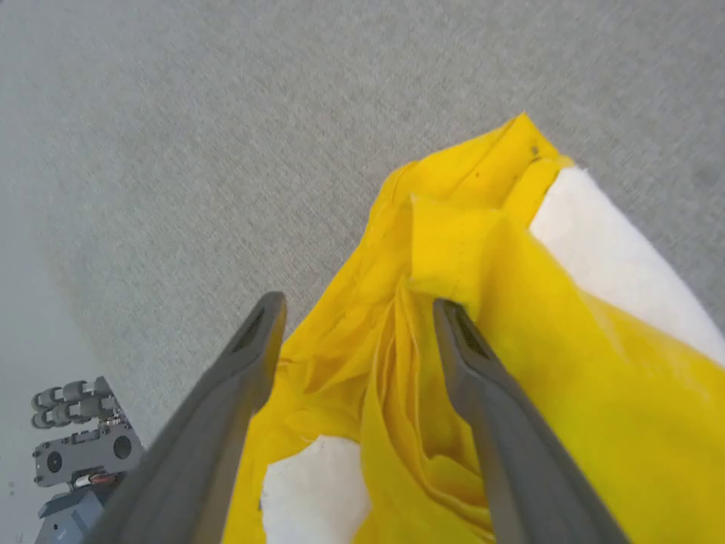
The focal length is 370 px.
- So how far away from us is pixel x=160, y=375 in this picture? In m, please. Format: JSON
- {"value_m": 0.183}
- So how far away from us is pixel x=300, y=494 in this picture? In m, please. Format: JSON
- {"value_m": 0.141}
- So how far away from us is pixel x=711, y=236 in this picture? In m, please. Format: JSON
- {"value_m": 0.125}
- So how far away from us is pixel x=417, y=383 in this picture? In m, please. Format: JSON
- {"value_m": 0.115}
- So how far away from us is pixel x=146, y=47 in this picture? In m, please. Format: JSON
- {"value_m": 0.212}
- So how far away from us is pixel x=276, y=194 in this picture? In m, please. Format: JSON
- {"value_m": 0.170}
